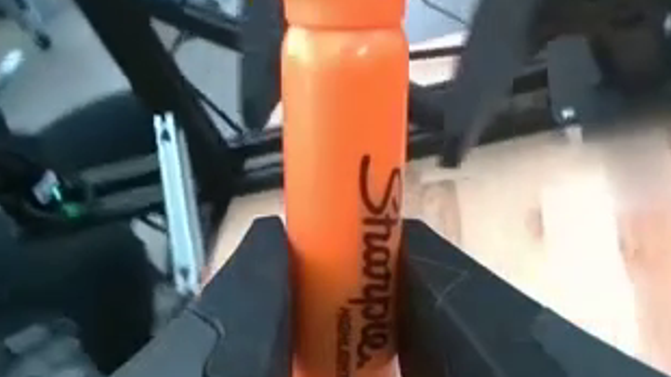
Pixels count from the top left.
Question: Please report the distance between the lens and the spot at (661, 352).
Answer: The spot at (661, 352) sits about 39.1 centimetres away.

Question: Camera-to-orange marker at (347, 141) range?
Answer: Around 8.5 centimetres.

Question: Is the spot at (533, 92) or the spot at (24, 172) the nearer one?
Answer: That's the spot at (533, 92).

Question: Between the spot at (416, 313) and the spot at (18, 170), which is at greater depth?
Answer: It's the spot at (18, 170).

